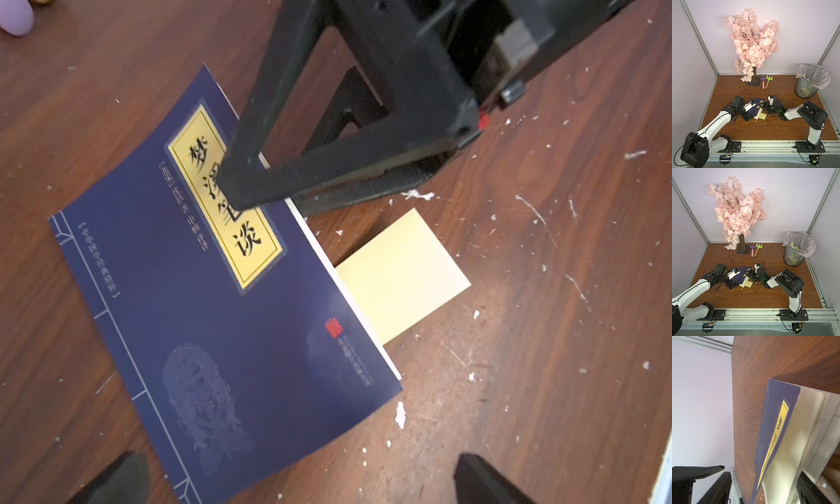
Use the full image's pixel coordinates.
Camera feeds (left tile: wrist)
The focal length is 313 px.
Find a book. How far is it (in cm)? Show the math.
Location: (222, 317)
Edge pixels: (118, 165), (301, 458)
Apparent size = √((301 - 118)² + (458 - 165)²) = 345 px
True size ≈ 18.3 cm
Distance from the camera = focal length × true size / apparent size = 313 × 18.3 / 345 = 16.6 cm
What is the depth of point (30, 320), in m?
0.185
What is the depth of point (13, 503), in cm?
16.5
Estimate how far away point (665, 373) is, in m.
0.192
